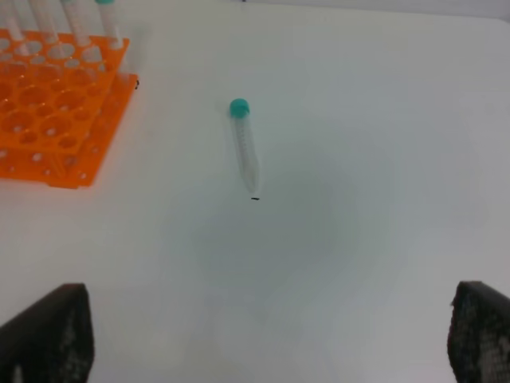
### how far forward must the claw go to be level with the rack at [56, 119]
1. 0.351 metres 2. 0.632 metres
1. 0.351 metres

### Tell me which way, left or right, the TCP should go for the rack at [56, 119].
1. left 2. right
1. left

